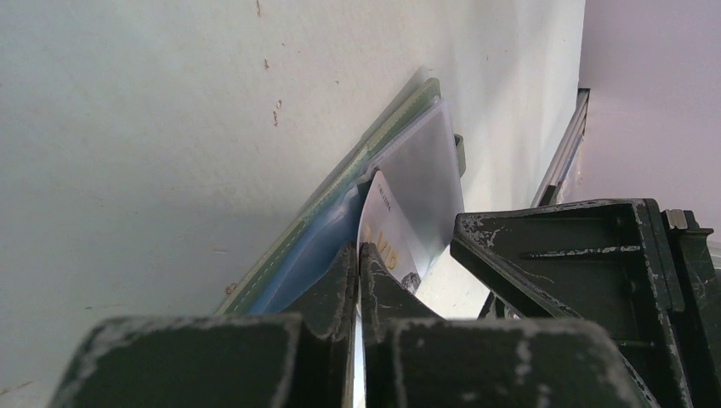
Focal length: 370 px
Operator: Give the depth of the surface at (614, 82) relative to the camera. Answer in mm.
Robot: Approximately 552mm.
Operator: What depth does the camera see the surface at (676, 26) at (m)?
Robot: About 0.466m.
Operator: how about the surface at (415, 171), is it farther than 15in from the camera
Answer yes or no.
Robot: No
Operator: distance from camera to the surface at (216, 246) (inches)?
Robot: Close to 4.3in.
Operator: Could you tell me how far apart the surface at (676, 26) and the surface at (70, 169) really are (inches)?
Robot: 25.5in or so.
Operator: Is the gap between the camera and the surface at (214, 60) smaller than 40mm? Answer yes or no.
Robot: No
